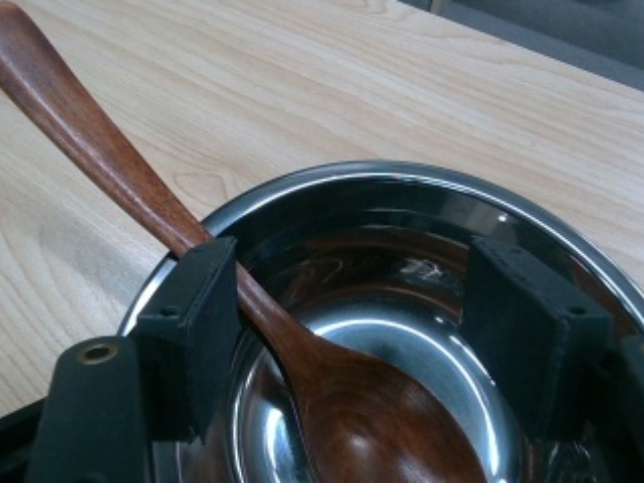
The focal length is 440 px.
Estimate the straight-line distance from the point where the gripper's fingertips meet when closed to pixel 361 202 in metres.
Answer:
0.028

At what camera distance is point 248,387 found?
119 millimetres

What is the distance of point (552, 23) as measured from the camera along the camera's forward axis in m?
1.342

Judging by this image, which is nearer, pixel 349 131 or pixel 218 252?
pixel 218 252

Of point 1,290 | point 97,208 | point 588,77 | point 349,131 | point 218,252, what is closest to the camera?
point 218,252

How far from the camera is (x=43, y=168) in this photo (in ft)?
0.619

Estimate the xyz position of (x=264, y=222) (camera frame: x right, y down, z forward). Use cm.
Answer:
(-1.6, -0.5, 12.4)

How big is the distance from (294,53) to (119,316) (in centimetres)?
16.7

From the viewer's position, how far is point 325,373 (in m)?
0.102

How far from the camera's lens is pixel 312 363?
102mm

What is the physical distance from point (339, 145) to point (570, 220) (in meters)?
0.106

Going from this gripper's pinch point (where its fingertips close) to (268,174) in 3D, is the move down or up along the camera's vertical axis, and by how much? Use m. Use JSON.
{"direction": "up", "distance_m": 0.036}

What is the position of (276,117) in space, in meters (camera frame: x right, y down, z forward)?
(-0.022, -0.060, 0.212)

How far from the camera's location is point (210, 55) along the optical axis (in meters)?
0.236

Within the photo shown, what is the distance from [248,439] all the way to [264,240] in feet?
0.176

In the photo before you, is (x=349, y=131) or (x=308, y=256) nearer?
(x=308, y=256)

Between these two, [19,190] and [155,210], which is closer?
[155,210]

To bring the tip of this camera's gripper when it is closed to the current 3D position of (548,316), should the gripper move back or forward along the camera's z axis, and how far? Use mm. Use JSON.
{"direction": "back", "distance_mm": 47}

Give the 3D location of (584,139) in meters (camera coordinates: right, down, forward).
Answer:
(0.129, -0.050, 0.215)

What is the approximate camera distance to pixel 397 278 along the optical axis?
0.481 feet

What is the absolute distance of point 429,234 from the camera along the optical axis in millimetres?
137

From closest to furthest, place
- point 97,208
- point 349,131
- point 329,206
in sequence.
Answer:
point 329,206
point 97,208
point 349,131

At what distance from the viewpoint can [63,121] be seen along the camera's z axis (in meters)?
0.090

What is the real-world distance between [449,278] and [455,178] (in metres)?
0.031

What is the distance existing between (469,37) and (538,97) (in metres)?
0.059

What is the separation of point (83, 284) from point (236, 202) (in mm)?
81

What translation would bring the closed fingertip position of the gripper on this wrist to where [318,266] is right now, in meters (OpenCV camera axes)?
(-0.008, 0.002, 0.027)
